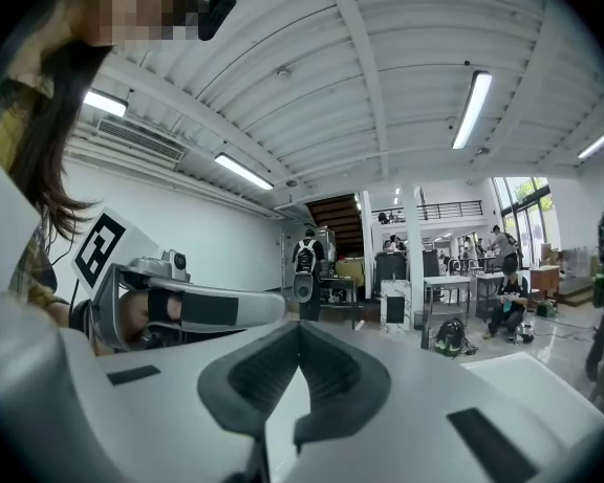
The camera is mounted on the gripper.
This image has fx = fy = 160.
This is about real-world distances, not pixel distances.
distance the spot at pixel [404, 285] and the spot at pixel [193, 113]
3.43 m
Please determine whether the spot at pixel [333, 291] is closer to the camera than the spot at pixel [342, 154].
Nope
How far is the spot at pixel [342, 154] located from the spot at pixel [333, 291]?
2.50 m
What depth does the camera see the spot at pixel [280, 237] at?
5.01 m
Does the spot at pixel [193, 113] appear deeper in the image than the spot at pixel [404, 285]?
Nope
